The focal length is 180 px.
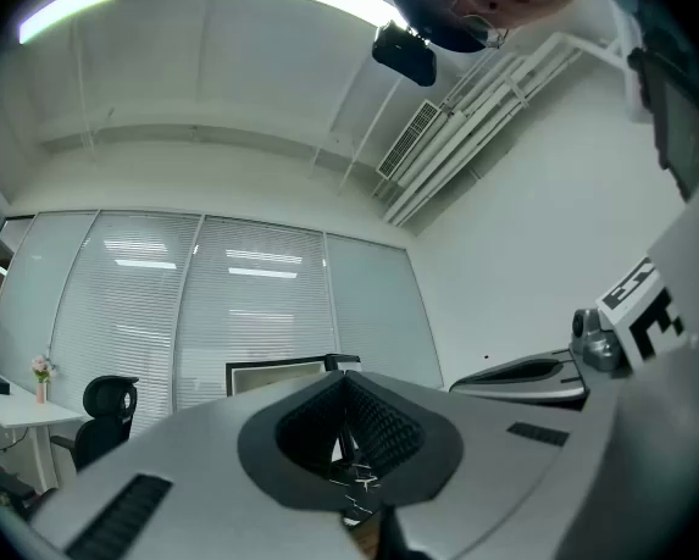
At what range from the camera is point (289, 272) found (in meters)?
1.40

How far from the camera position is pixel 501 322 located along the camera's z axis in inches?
50.41

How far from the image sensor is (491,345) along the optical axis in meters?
1.32

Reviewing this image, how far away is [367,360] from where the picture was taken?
1.36m

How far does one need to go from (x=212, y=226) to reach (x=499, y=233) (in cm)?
245.1

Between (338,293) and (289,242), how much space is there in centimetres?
60.7

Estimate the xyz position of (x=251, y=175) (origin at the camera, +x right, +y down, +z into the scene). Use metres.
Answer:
(-1.012, -1.104, 1.634)

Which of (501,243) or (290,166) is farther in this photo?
(290,166)

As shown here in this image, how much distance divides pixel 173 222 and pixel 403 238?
2.39m

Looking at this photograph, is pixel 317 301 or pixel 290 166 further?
pixel 290 166

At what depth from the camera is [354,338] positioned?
4.585 feet

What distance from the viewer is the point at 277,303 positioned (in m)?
1.25

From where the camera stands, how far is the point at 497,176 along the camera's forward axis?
1408 mm

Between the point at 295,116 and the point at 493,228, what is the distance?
224.9 centimetres

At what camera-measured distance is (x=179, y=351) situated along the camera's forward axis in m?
0.82

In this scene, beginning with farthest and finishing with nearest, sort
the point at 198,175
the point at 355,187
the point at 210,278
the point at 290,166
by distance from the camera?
the point at 355,187, the point at 290,166, the point at 198,175, the point at 210,278

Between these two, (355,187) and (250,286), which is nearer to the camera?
(250,286)

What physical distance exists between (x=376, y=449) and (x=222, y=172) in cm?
224.8

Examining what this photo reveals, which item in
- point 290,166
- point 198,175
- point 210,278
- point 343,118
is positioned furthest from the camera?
point 290,166

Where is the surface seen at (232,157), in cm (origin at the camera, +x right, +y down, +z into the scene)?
(-129.2, -136.7, 161.5)

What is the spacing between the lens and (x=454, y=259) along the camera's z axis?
70.10 inches

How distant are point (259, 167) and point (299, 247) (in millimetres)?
1131

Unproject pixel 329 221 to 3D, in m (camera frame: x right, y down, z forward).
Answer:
(-0.197, -0.601, 1.829)
